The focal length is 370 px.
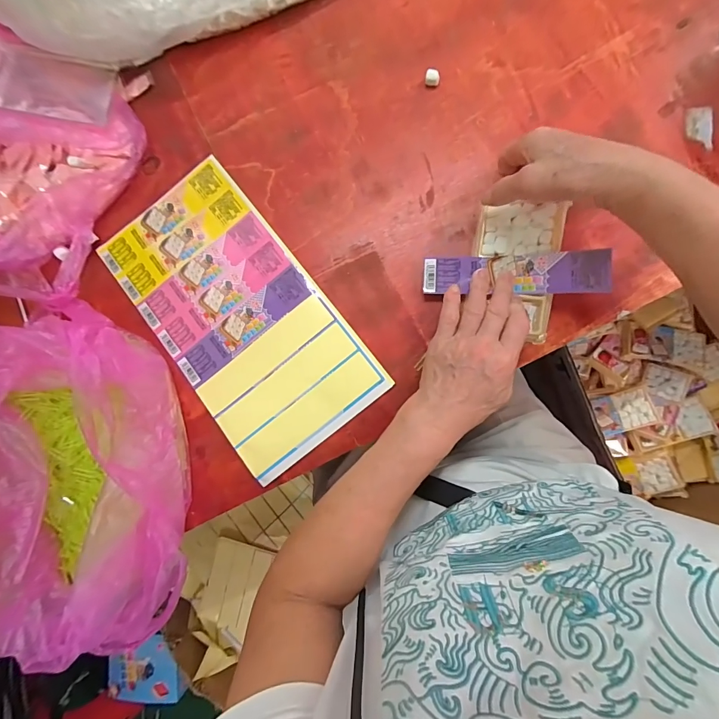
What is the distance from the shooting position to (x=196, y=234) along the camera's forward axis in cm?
43.3

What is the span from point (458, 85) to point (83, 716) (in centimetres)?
139.3

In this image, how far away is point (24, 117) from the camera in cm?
40.9

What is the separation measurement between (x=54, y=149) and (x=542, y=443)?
0.68 meters

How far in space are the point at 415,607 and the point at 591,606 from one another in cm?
9.5

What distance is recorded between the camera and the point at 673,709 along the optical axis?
154 mm

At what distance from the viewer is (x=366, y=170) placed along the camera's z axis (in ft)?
1.33

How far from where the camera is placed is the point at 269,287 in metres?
0.41

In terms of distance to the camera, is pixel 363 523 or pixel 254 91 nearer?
pixel 363 523

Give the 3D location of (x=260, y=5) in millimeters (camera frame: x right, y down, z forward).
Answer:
(-110, -392, 413)

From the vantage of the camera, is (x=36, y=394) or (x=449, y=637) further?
(x=36, y=394)

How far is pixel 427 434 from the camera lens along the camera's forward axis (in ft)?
1.07

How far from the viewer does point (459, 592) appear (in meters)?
0.23

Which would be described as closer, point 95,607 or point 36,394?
point 95,607

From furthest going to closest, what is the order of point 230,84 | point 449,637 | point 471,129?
1. point 230,84
2. point 471,129
3. point 449,637

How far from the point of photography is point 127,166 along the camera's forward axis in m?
0.43

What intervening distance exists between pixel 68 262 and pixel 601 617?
0.57m

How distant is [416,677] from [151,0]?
633 mm

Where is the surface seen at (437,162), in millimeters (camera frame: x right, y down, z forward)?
(83, -209, 397)

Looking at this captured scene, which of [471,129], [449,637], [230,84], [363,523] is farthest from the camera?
[230,84]

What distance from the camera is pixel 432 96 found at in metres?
0.40

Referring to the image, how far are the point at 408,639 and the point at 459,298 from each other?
270 mm

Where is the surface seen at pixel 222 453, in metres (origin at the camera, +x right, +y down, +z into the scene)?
(-0.148, 0.102, 0.405)
